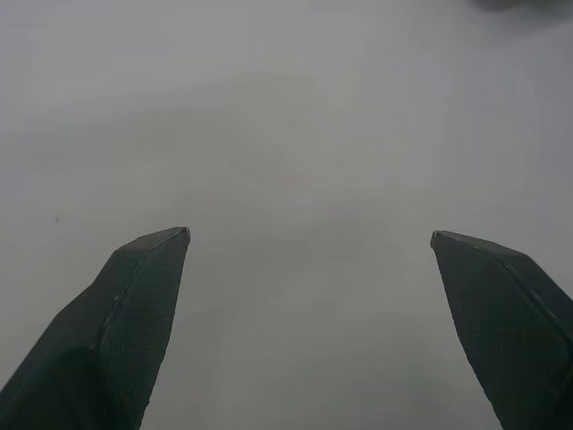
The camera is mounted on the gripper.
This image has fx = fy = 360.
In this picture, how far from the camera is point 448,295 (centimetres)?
9.1

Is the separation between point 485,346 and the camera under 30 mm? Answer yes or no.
no

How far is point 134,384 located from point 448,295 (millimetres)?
74

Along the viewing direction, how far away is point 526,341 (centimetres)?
6.3

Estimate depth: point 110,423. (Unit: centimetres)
6.0

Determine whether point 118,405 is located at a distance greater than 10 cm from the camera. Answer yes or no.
no

